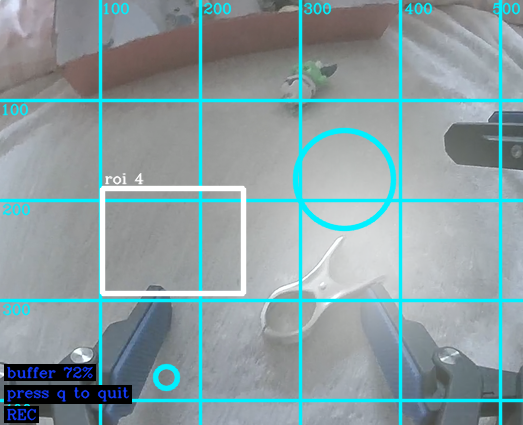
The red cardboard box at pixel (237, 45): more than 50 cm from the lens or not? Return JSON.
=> {"value": false}
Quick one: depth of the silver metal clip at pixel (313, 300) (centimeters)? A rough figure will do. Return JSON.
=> {"value_cm": 11}
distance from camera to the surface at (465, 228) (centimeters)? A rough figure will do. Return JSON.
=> {"value_cm": 14}
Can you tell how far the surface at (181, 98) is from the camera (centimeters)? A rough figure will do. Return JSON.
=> {"value_cm": 20}
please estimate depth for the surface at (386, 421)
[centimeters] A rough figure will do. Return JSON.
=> {"value_cm": 9}
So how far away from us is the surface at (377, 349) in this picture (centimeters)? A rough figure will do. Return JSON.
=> {"value_cm": 10}
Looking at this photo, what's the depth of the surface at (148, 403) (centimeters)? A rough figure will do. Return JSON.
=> {"value_cm": 10}
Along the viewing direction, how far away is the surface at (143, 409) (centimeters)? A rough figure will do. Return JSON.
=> {"value_cm": 10}
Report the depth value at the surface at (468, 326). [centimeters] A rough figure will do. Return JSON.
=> {"value_cm": 11}
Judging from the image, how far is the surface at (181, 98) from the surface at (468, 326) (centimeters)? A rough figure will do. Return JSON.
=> {"value_cm": 21}
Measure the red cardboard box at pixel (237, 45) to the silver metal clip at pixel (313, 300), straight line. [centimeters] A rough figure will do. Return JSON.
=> {"value_cm": 19}
